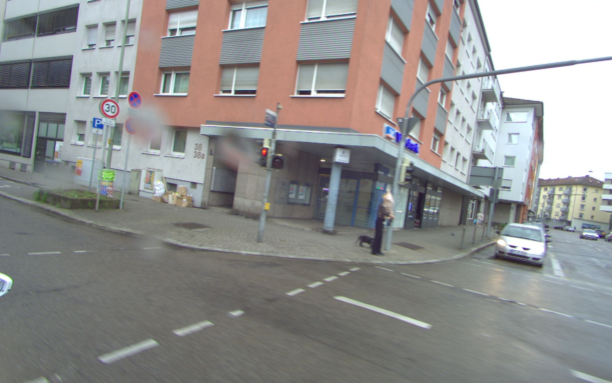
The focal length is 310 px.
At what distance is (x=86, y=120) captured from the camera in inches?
728

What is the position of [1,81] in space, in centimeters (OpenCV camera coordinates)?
(-2283, -851, 2348)

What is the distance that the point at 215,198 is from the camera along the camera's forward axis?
14780mm

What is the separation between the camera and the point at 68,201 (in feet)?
32.8

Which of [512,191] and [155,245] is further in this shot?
[512,191]

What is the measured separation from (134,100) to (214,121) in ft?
11.3

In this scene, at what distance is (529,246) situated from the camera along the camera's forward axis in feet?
40.7

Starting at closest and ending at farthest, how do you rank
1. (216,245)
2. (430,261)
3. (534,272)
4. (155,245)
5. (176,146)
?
(155,245)
(216,245)
(430,261)
(534,272)
(176,146)

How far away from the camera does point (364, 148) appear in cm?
1060

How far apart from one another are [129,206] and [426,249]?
1234cm

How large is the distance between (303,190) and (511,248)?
9.05 metres

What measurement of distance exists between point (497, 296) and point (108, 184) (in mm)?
14091

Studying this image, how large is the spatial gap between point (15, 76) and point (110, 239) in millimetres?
23089

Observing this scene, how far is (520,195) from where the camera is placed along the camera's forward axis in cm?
4059

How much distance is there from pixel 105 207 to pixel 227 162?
5.62 metres

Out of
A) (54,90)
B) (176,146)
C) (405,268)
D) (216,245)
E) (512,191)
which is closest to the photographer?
(216,245)

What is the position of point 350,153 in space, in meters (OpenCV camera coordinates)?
(1.59, -1.67, 11.67)

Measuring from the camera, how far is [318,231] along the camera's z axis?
12.0 metres

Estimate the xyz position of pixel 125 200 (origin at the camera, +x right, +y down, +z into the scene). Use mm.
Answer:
(-8389, 14, 14517)

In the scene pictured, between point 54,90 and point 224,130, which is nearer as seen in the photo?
point 224,130

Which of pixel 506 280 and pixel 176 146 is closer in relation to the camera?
pixel 506 280

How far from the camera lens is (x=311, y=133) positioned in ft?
38.6

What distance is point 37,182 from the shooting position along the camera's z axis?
16.8m
